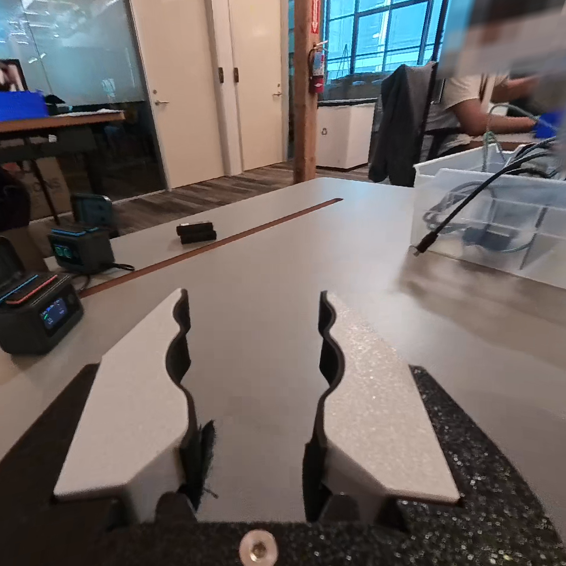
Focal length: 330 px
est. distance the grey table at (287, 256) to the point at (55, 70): 381.1 centimeters
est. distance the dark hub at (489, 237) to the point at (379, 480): 41.4 centimeters
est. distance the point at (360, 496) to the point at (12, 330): 31.9 centimeters
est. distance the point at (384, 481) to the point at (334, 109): 494.8 centimeters
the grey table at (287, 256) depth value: 46.3 centimeters
